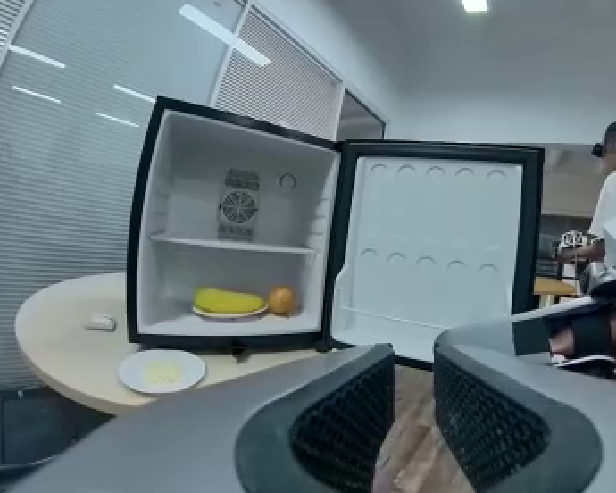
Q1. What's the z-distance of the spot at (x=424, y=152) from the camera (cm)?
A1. 46.5 centimetres.

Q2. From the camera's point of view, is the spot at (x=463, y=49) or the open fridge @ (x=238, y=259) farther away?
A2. The spot at (x=463, y=49).

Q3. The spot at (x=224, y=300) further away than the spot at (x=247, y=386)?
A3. Yes.

